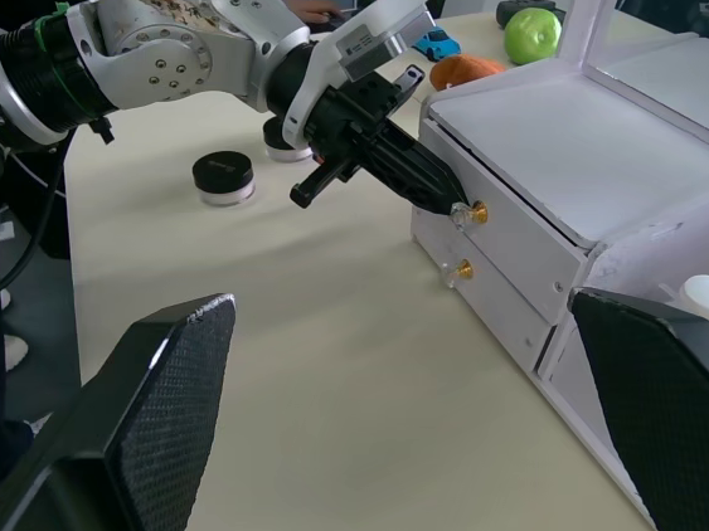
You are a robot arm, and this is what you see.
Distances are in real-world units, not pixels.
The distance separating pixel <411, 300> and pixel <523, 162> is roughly 12.7 cm.
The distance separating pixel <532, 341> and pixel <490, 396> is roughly 4.3 cm.
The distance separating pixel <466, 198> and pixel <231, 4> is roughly 17.8 cm.
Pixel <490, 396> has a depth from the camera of 29.9 cm.
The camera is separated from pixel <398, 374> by 31.0 cm.
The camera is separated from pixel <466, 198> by 30.1 cm.
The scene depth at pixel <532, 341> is 28.6 cm.
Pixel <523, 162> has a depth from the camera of 27.4 cm.
